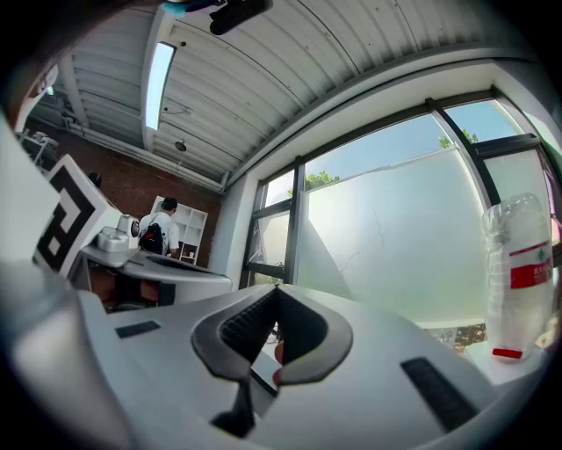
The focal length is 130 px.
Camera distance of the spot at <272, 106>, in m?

1.327m.

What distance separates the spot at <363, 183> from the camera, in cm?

104.3cm.

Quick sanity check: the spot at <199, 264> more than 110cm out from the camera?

Yes.

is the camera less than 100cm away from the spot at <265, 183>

No.

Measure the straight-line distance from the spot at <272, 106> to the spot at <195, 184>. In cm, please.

221.9cm.

